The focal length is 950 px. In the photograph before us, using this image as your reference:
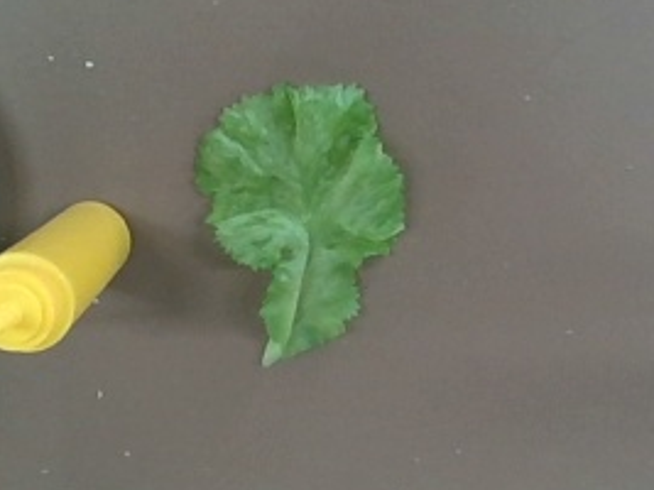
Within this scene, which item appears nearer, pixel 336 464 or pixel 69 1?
pixel 69 1

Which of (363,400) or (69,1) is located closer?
(69,1)

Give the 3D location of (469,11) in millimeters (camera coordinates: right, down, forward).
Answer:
(80, -132, 534)

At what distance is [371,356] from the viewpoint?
0.581 meters

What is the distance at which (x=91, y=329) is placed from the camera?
579 millimetres

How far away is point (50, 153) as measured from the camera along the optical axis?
0.555m

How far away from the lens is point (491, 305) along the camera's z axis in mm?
572

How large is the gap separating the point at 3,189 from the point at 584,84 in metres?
0.345

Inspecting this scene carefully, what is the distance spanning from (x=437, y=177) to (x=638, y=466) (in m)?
0.223

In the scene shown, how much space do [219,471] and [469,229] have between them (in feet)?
0.715

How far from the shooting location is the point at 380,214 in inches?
21.57

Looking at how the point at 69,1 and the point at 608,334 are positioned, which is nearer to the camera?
the point at 69,1

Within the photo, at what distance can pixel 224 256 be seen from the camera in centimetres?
56.8

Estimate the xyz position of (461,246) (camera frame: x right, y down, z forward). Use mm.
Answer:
(80, 1, 564)

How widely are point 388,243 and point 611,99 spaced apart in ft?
0.500

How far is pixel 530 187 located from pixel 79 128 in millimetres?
266

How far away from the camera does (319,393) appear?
23.09 inches

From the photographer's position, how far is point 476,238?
56.4 cm

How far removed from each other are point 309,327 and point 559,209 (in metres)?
0.163

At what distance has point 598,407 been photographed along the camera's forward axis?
586 mm

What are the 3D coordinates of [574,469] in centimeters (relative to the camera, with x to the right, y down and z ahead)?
(15.4, 14.0, 59.5)
